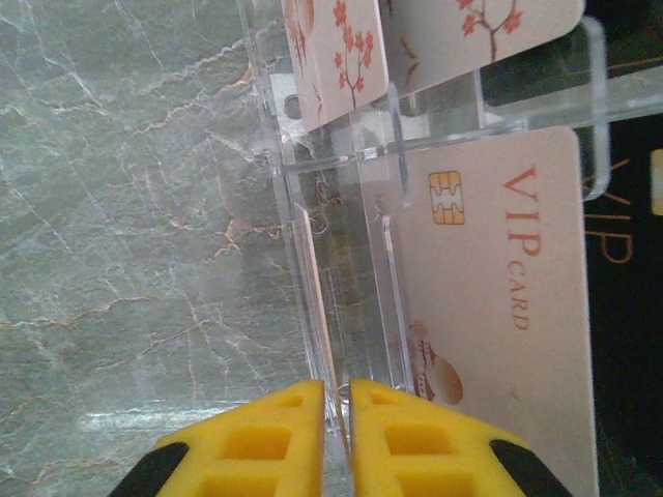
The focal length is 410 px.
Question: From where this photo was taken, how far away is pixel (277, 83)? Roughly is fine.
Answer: Roughly 0.13 m.

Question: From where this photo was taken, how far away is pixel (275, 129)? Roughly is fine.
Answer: Roughly 0.13 m.

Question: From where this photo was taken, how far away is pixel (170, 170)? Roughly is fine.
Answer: Roughly 0.13 m.

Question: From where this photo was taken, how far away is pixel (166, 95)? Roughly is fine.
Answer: Roughly 0.12 m.

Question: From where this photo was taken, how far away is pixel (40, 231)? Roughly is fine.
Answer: Roughly 0.13 m.

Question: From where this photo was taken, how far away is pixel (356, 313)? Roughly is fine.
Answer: Roughly 0.14 m.

